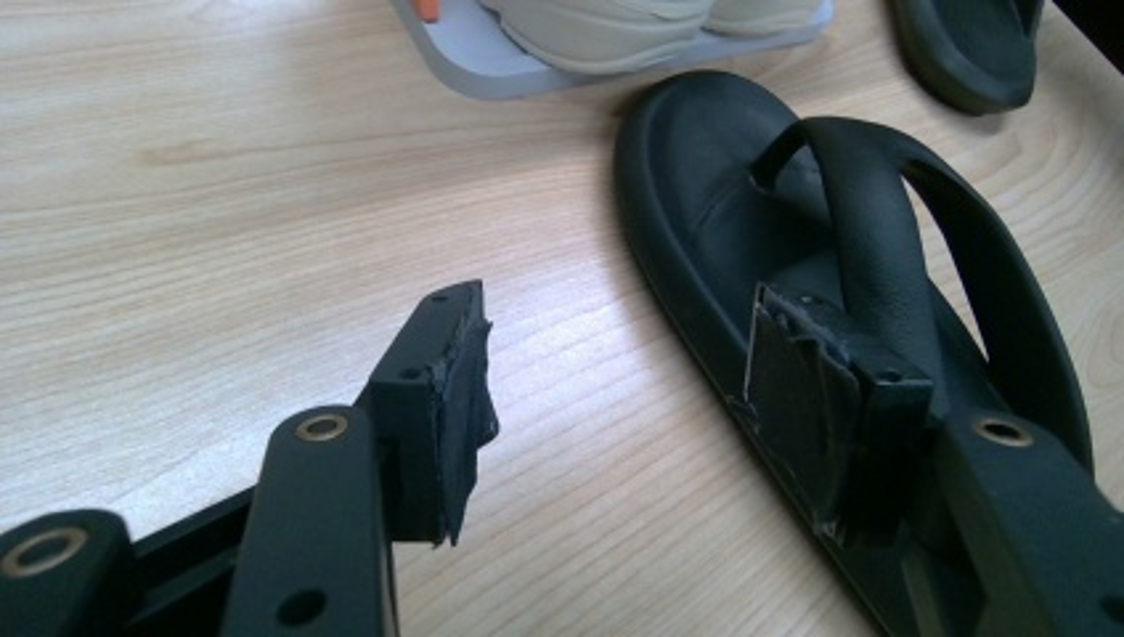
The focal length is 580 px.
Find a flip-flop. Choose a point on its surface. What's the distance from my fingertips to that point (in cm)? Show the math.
Where the fingertips would meet: pixel (613, 328), depth: about 11.2 cm
Flip-flop: pixel (762, 203), depth: about 22.8 cm
Ahead = object depth - fingertip depth = 22.8 - 11.2 = 11.6 cm
Right of the fingertips: about 7.0 cm
Down from the fingertips: about -4.8 cm
Straight-line distance = sqrt(ahead^2 + right^2 + down^2) = sqrt(11.6^2 + 7.0^2 + (-4.8)^2) = 14.4 cm
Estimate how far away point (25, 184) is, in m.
0.158
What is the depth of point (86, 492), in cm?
13.4
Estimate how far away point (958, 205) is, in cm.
20.1
